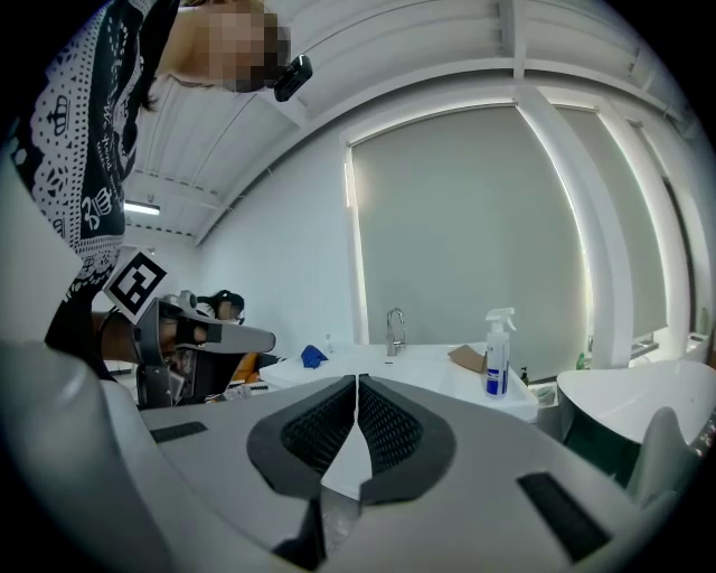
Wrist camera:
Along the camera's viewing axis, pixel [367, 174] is 49.7 in out.
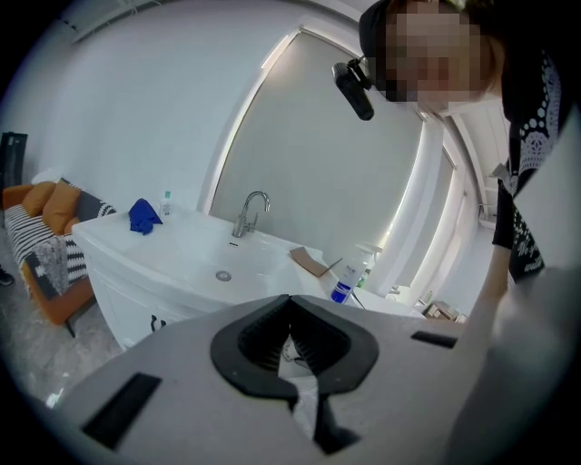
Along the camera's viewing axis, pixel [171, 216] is 22.5 in out.
